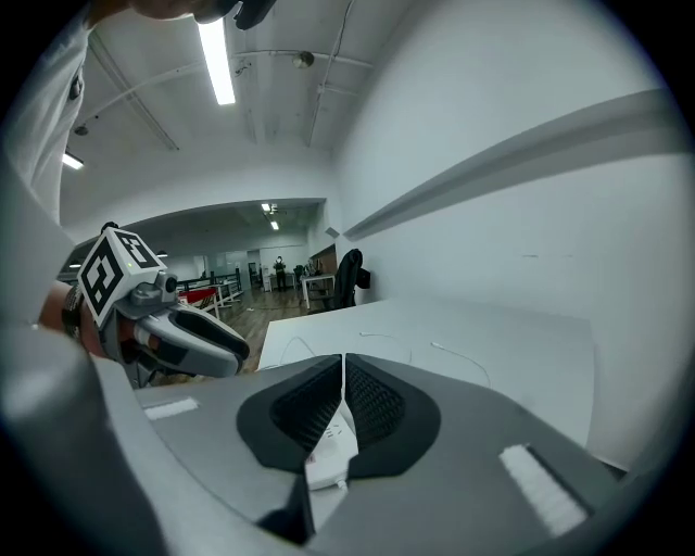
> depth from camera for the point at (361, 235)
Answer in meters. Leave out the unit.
2.286
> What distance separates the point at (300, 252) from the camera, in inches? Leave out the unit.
208.9
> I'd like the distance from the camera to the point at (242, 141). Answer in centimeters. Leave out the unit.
190.9
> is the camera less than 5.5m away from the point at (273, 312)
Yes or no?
Yes
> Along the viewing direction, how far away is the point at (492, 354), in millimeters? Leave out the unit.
317
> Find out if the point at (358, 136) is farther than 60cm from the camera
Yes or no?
Yes
